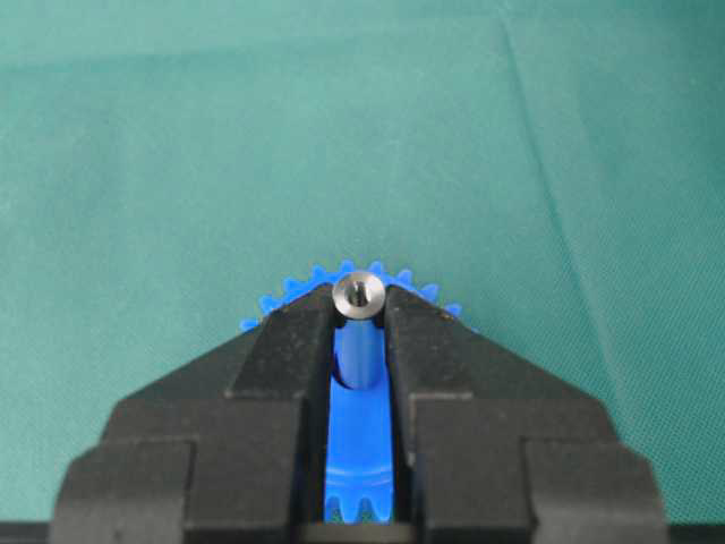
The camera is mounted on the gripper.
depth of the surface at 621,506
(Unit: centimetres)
7.9 centimetres

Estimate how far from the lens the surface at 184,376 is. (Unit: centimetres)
10.1 centimetres

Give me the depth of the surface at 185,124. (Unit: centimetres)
29.0 centimetres

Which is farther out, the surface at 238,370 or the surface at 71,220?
the surface at 71,220

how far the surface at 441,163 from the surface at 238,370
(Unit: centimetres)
19.4 centimetres

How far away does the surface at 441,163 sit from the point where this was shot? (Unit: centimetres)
28.3 centimetres

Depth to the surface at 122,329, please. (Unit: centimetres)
25.5 centimetres

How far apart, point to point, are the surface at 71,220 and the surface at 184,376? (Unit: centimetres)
19.3 centimetres

